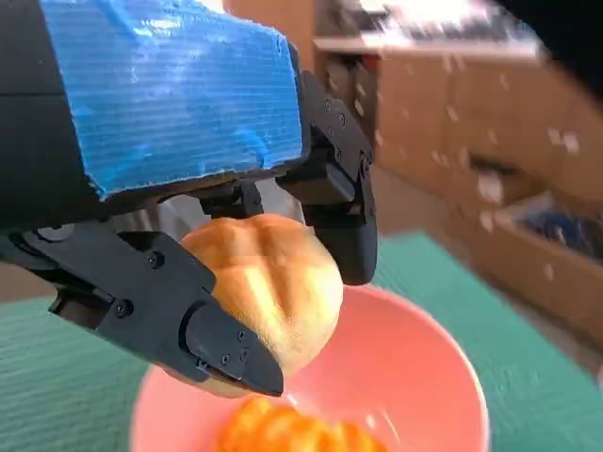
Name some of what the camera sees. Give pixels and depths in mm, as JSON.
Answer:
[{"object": "bowl", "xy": [415, 377], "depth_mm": 256}]

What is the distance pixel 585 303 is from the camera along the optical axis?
1.24m

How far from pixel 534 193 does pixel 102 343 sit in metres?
1.86

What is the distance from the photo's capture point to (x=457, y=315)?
39.7 cm

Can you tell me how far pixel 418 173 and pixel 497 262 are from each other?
3.278ft

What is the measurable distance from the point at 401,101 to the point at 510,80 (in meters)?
0.78

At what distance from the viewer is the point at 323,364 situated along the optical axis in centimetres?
29.6

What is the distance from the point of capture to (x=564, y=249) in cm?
130.6

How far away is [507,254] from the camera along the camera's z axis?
147.9 cm

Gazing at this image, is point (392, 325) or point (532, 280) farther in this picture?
point (532, 280)

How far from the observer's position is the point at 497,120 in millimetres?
1807

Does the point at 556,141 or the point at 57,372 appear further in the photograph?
the point at 556,141

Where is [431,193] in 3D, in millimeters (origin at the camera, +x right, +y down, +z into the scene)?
(824, -219, 2307)

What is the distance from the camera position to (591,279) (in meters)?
1.21

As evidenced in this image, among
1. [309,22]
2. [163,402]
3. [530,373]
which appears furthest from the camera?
[309,22]

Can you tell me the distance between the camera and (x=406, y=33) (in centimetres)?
257.6

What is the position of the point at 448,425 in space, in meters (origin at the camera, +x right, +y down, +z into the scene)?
(0.088, 0.116, 0.216)

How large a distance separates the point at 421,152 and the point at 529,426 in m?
2.22
